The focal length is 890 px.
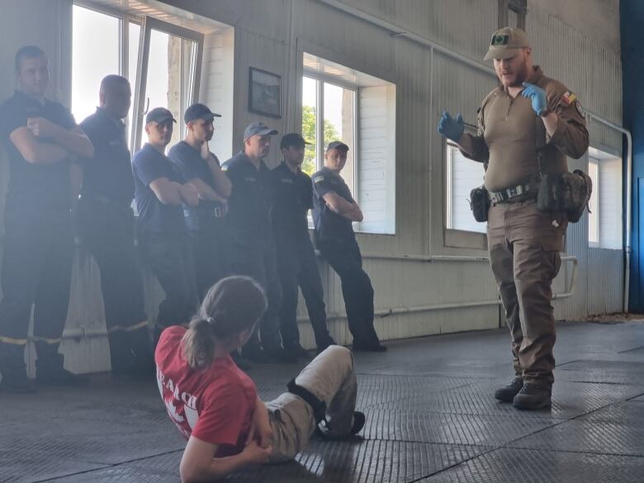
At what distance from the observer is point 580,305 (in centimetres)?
1348

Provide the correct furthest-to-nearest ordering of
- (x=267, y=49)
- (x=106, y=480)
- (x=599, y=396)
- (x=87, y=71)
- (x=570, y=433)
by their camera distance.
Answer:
1. (x=267, y=49)
2. (x=87, y=71)
3. (x=599, y=396)
4. (x=570, y=433)
5. (x=106, y=480)

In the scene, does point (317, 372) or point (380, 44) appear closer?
point (317, 372)

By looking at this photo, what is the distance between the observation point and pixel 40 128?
4.73m

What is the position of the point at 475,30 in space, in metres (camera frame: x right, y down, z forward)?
(1.83, -2.50, 10.64)

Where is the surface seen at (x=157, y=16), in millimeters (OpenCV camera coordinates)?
(-1189, -1627, 6457)

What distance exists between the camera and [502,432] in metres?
3.57

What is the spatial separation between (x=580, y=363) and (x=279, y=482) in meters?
4.30

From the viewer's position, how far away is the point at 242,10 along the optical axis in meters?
7.09

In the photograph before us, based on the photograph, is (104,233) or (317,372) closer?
(317,372)

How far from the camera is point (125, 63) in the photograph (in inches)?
243

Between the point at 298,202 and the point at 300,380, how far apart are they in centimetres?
388

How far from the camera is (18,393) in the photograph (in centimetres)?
467

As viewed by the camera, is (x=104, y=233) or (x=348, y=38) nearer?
(x=104, y=233)

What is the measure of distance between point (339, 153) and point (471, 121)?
3618 mm

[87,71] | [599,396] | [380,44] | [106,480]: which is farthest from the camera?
[380,44]

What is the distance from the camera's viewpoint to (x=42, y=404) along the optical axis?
4309mm

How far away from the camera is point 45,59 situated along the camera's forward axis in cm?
482

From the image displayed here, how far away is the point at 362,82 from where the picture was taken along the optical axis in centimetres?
888

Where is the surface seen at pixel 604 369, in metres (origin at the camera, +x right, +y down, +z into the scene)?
(1.93, 0.87, 6.11)

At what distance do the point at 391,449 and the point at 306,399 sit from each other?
0.47 metres

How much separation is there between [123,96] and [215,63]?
1.83 meters

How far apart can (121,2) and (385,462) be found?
4163 millimetres
